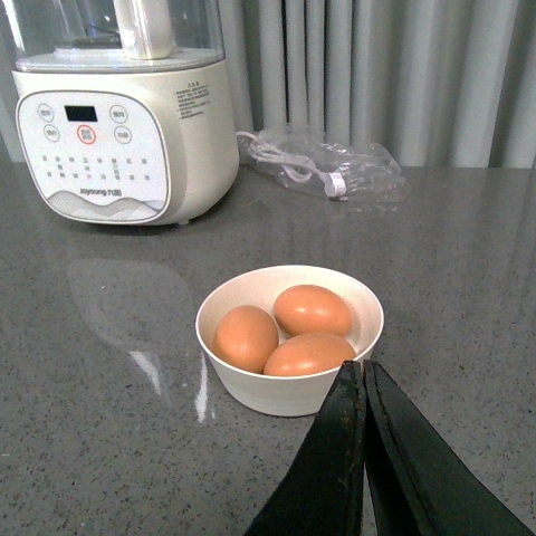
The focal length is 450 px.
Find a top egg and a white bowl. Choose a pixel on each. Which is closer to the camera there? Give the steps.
Top egg: pixel (306, 307), depth ≈ 30.4 cm
White bowl: pixel (274, 395), depth ≈ 24.6 cm
Depths: 24.6 < 30.4
Answer: white bowl
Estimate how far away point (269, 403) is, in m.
0.25
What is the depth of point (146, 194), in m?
0.44
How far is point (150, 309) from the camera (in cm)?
36.5
